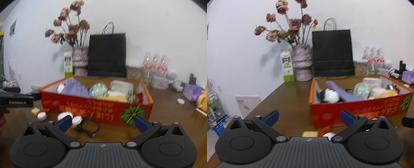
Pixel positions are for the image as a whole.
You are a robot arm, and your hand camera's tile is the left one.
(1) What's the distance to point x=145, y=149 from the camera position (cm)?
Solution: around 4.8 cm
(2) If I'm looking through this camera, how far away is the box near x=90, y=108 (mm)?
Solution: around 229 mm
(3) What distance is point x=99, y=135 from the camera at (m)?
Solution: around 0.203 m
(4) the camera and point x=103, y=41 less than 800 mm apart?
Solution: yes
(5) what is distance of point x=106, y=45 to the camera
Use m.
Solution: around 0.575 m
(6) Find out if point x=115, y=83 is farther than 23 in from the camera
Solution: no
